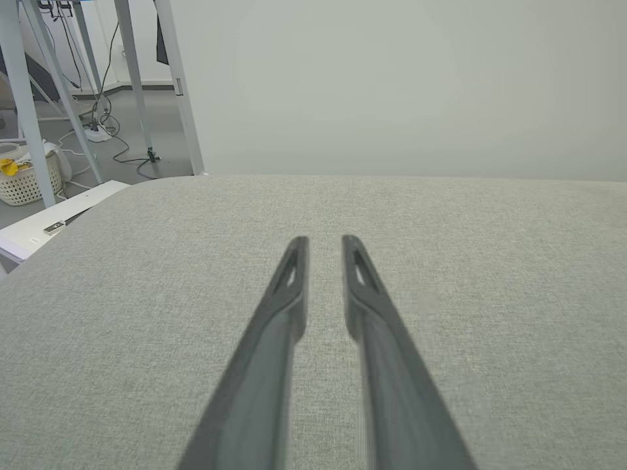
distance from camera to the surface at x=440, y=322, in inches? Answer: The camera is 9.1 inches from the surface at x=440, y=322.
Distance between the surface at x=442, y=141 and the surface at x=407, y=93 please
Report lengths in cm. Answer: That's roughly 11.3 centimeters.
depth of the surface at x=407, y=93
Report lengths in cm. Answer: The camera is 53.0 centimeters from the surface at x=407, y=93.
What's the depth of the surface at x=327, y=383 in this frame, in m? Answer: I'd say 0.199 meters.
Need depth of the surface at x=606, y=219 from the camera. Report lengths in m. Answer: 0.333 meters from the camera.
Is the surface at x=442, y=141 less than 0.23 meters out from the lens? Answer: No.
